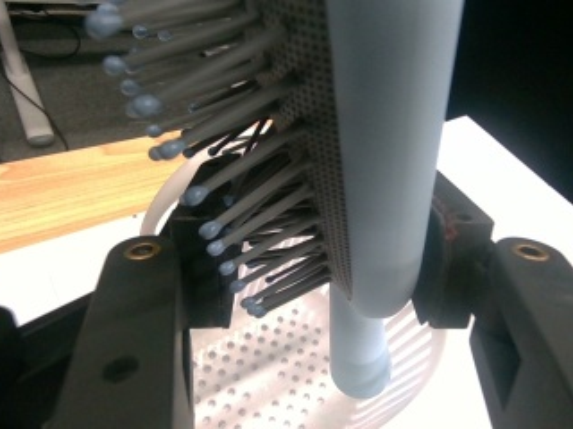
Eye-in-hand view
For this image, determine the depth of point 421,301.
a: 9.1 cm
b: 4.8 cm
=> a
For this image, determine the depth of the brush located at 389,134.
a: 2.8 cm
b: 12.4 cm
c: 5.9 cm
=> c
For this image, determine the depth of the basket located at 274,367.
a: 22.3 cm
b: 13.7 cm
c: 36.1 cm
=> a
For this image, determine the depth of point 482,313.
a: 14.2 cm
b: 25.1 cm
c: 8.0 cm
=> c
